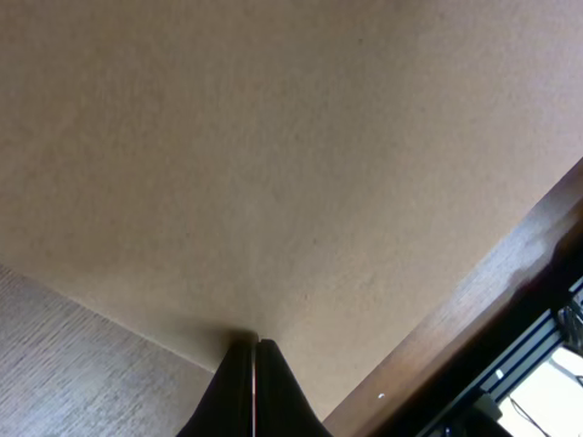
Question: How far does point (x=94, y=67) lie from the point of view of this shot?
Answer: 6 centimeters

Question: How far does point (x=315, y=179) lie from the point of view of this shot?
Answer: 9 centimeters

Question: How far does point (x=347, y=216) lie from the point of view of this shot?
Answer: 9 centimeters

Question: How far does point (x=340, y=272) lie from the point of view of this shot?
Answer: 10 centimeters

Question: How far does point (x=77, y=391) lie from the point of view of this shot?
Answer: 19 centimeters

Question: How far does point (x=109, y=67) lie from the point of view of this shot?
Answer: 6 centimeters

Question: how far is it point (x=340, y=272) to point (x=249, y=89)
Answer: 5 centimeters

